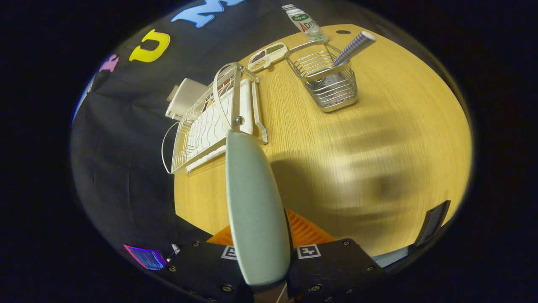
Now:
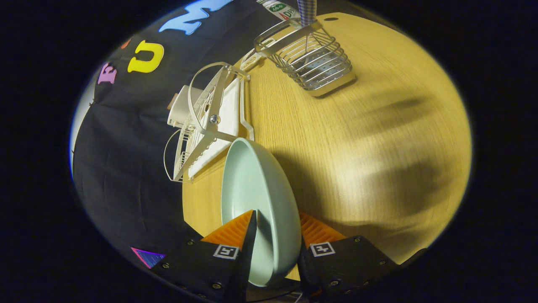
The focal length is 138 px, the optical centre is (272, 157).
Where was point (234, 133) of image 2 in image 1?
[249, 132]
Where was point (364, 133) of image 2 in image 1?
[359, 148]
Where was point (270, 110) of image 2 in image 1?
[283, 116]
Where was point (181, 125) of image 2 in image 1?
[180, 117]
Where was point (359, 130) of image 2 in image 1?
[355, 144]
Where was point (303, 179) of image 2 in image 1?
[312, 173]
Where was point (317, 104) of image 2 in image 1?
[325, 117]
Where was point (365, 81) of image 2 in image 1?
[363, 104]
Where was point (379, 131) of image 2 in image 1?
[368, 144]
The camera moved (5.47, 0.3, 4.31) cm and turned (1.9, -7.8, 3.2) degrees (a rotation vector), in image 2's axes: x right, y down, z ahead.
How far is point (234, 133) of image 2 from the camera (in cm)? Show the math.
In image 1: (249, 132)
Lens distortion: small
Without the rotation = (249, 132) rotated by (-1.9, 7.8, -3.2) degrees = (267, 138)
Shift in x = 267 - 234 = 33 px
Pixels from centre = 267 - 272 = -5 px
Depth = (focal length * move right - pixels from centre * move ahead) / shift = (138 * 5.47 - (-5) * 4.31) / 33 = (754.86 - (-21.55)) / 33 = 776.41 / 33 = 23.5 cm
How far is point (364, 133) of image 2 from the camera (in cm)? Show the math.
In image 1: (359, 148)
Lens distortion: too large to triangulate
Estimated depth ~ 10.6 cm
